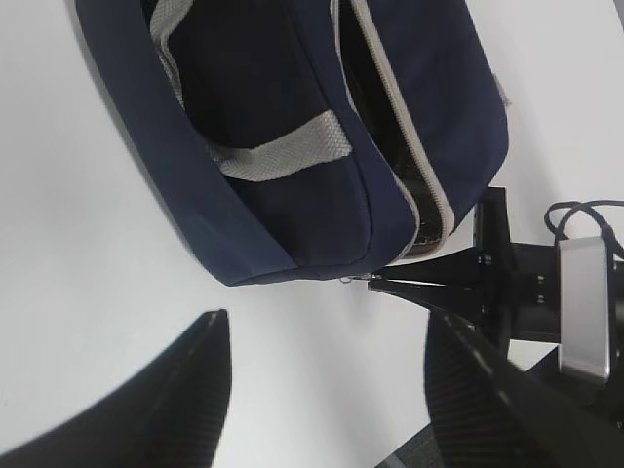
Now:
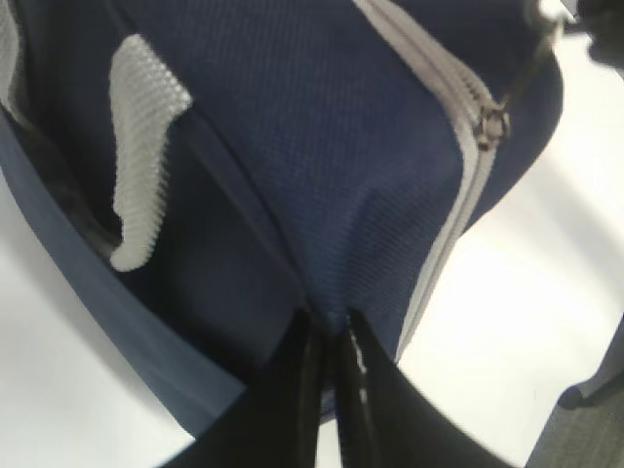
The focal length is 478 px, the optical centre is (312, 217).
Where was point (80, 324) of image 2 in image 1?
[141, 157]
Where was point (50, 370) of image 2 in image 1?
[110, 181]
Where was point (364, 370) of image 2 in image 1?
on the gripper
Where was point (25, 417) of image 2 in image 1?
[83, 208]
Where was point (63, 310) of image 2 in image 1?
[132, 143]
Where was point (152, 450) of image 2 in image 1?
[163, 266]
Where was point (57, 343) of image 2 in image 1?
[120, 165]
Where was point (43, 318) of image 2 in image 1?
[116, 143]
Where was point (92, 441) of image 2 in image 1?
[124, 243]
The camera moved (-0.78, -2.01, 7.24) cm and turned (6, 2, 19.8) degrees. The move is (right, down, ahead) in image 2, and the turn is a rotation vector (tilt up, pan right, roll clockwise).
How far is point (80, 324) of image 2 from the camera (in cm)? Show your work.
Same point in image 1: (141, 157)
Lens distortion: small
With the camera's turn undone = (141, 157) rotated by (-6, -2, -19.8) degrees = (121, 271)
Shift in y = 271 − 324 = -53 px
Pixels from centre = 271 − 217 = 54 px
Depth = (focal length × move down − pixels from centre × move ahead) ÷ shift = (478 × (-2.01) − 54 × 7.24) ÷ (-53) = (-960.78 − 390.96) ÷ (-53) = -1351.74 ÷ (-53) = 25.5 cm
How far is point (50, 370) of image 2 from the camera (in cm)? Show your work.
Same point in image 1: (110, 181)
Lens distortion: small
With the camera's turn undone = (110, 181) rotated by (-6, -2, -19.8) degrees = (98, 305)
Shift in y = 305 − 370 = -65 px
Pixels from centre = 305 − 217 = 88 px
Depth = (focal length × move down − pixels from centre × move ahead) ÷ shift = (478 × (-2.01) − 88 × 7.24) ÷ (-65) = (-960.78 − 637.12) ÷ (-65) = -1597.9 ÷ (-65) = 24.6 cm
